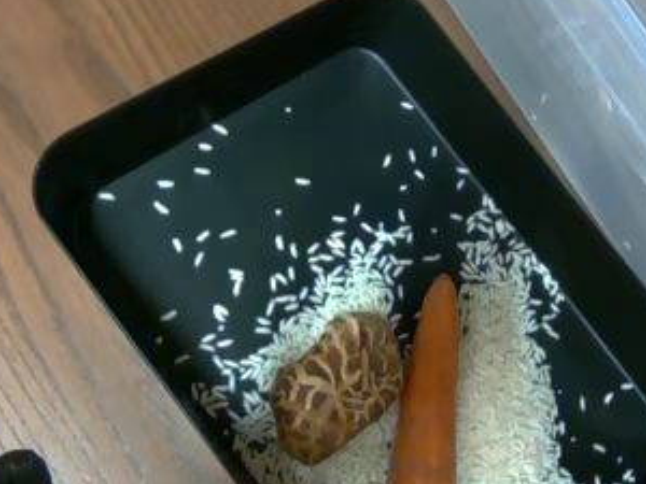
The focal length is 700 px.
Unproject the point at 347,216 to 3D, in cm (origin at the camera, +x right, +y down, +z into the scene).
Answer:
(1.2, -1.2, 32.0)

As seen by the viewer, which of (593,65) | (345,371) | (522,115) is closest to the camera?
(345,371)

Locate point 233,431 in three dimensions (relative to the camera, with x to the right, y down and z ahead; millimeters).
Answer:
(-35, 75, 283)

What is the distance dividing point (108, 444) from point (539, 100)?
25.4cm

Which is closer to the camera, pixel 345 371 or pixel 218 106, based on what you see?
pixel 345 371

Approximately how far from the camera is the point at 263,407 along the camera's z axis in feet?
0.945

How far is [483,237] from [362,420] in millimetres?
111

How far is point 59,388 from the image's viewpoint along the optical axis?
0.914 feet

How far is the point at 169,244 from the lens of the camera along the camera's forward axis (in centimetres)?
30.0

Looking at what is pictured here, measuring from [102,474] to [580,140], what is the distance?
260 mm

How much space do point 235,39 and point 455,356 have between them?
180mm

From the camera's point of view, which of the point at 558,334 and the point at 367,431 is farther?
the point at 558,334

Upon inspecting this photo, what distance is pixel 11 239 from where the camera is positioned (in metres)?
0.291

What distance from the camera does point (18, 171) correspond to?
0.299 m

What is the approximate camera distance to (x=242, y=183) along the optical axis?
314 mm

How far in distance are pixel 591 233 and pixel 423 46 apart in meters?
0.118

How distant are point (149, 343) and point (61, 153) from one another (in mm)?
81

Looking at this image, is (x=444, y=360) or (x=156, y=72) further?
(x=156, y=72)

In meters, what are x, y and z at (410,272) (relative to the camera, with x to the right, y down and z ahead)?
(0.040, 0.014, 0.318)

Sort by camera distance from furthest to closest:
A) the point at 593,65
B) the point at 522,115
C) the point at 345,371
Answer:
1. the point at 522,115
2. the point at 593,65
3. the point at 345,371

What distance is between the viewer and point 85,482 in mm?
271

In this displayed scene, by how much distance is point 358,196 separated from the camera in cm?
32.4

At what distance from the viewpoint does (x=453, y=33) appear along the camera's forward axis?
368 millimetres
